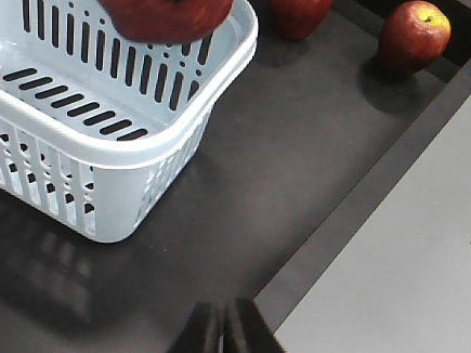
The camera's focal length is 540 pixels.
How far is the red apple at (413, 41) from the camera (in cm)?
61.8
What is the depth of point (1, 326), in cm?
39.1
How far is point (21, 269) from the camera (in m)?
0.419
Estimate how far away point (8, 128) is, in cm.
34.6
